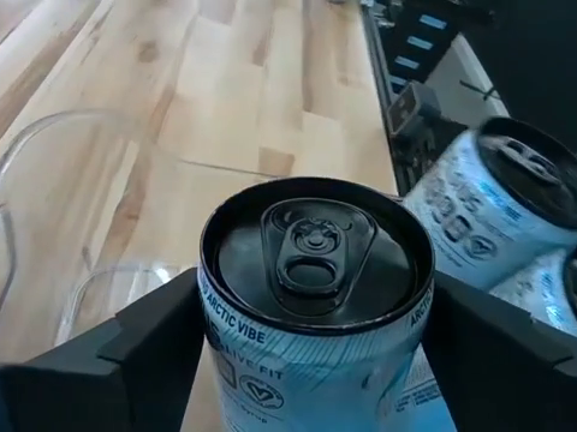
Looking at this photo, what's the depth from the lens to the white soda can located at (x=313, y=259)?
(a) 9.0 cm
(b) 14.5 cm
(a)
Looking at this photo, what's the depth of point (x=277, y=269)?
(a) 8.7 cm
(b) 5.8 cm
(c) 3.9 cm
(a)
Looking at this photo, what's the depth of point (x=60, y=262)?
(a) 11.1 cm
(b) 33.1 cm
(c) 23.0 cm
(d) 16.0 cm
(c)
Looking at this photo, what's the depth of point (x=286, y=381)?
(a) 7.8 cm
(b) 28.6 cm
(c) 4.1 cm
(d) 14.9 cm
(a)
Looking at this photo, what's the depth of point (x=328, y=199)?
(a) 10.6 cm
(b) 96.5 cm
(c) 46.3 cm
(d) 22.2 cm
(a)
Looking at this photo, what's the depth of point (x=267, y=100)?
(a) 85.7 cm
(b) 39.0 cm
(b)
